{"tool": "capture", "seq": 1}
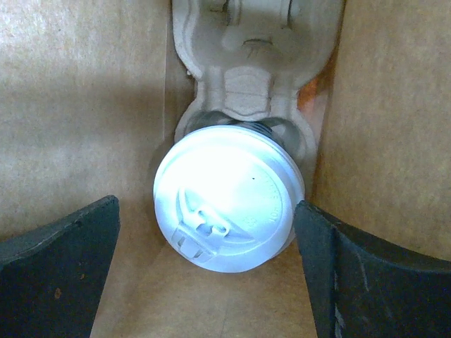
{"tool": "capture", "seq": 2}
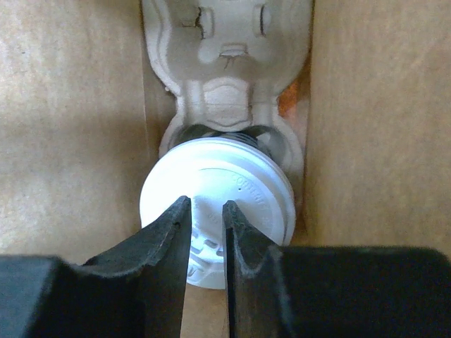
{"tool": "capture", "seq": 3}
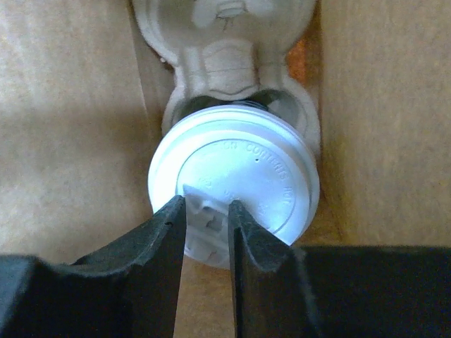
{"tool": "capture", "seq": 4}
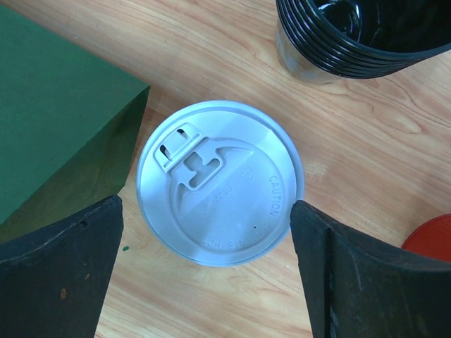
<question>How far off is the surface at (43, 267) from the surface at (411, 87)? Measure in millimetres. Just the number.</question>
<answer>275</answer>
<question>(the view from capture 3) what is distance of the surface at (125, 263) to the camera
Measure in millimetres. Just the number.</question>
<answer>72</answer>
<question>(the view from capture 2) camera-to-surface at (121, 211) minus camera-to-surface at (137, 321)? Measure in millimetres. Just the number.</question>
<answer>131</answer>
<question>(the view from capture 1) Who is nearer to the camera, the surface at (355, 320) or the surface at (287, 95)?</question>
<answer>surface at (355, 320)</answer>
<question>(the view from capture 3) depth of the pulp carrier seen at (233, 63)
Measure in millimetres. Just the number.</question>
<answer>190</answer>
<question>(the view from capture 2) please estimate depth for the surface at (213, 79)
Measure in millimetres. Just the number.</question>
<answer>207</answer>
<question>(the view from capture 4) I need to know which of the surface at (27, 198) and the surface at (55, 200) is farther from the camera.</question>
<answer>surface at (55, 200)</answer>
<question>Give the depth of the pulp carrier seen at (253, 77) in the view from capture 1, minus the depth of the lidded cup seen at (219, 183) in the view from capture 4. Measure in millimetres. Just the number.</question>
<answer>54</answer>
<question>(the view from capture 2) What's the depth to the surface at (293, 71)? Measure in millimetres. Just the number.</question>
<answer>206</answer>
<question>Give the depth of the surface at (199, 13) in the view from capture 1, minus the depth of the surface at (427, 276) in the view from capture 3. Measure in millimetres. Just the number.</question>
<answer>169</answer>
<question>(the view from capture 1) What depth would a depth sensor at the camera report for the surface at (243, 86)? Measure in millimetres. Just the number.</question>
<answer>209</answer>
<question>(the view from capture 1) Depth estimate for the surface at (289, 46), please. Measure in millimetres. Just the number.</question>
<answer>202</answer>
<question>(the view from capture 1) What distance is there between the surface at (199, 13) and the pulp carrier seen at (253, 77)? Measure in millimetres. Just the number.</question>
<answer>57</answer>
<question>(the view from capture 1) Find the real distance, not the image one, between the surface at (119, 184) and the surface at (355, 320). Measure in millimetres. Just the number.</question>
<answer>139</answer>
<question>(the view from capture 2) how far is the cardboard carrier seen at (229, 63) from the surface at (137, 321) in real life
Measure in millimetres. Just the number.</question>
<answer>178</answer>
